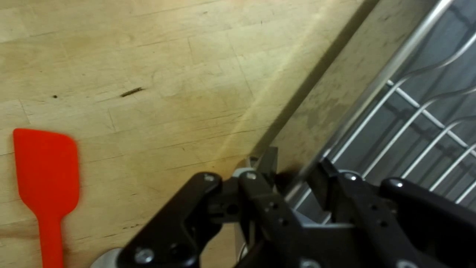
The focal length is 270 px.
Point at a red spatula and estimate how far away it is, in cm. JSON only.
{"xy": [45, 187], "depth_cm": 26.0}
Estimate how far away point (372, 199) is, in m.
0.103
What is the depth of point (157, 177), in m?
0.270
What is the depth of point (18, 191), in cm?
26.3
